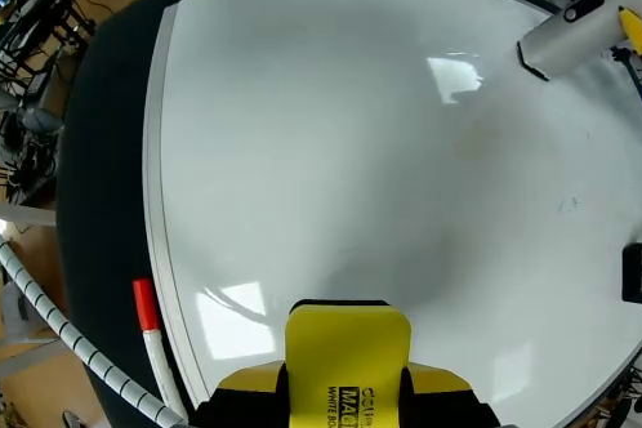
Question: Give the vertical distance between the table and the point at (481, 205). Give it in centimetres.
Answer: 0.0

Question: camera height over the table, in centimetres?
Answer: 17.2

